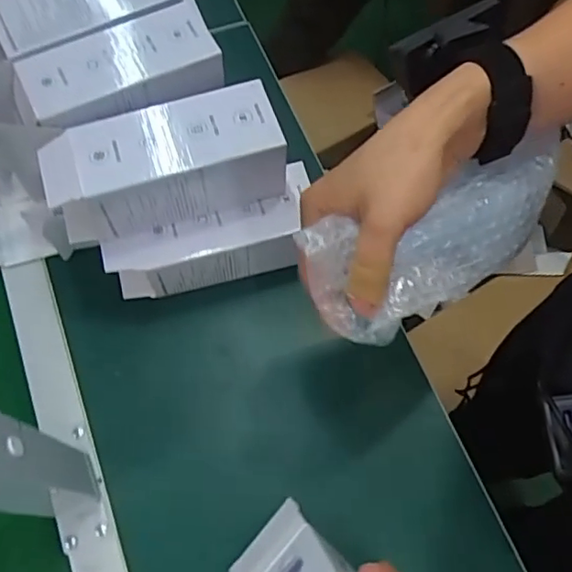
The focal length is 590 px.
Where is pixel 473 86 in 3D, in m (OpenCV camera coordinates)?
(0.102, -0.109, 0.320)

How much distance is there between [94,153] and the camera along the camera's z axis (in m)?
0.445

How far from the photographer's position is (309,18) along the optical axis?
1.028 meters

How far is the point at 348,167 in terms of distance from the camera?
1.109ft

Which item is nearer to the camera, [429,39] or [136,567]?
[429,39]

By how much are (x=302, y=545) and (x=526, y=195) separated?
260 millimetres

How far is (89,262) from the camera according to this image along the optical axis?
1.850 ft

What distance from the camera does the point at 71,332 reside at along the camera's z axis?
548 millimetres

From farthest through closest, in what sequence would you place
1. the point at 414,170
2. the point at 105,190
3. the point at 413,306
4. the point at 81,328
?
the point at 81,328, the point at 105,190, the point at 413,306, the point at 414,170

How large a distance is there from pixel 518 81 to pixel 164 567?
1.443 feet

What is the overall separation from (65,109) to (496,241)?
33.5cm

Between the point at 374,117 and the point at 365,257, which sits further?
the point at 374,117

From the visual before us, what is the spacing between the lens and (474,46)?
0.337m

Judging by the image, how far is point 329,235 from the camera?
322mm

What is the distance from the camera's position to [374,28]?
172.4 cm

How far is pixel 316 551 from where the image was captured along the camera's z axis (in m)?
0.350

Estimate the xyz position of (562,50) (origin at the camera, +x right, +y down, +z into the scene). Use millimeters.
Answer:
(159, -136, 339)

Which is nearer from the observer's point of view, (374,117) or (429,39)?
(429,39)

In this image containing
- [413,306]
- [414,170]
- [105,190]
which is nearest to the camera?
[414,170]

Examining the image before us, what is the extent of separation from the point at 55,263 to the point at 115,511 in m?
0.237

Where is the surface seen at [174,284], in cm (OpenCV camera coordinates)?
(-10.2, -0.1, 53.7)

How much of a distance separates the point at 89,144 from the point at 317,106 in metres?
0.724

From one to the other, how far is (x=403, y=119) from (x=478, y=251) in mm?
95
